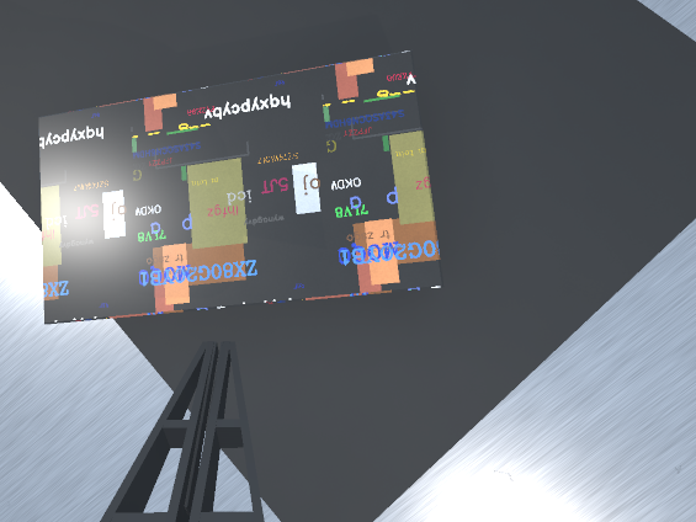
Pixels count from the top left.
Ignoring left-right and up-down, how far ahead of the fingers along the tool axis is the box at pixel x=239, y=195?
approx. 71 millimetres
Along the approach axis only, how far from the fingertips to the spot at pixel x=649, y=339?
approx. 32 millimetres
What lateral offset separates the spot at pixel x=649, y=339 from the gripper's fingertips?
160 millimetres right
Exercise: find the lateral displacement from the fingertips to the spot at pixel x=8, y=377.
124 millimetres left
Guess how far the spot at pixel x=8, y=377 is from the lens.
approx. 209 millimetres
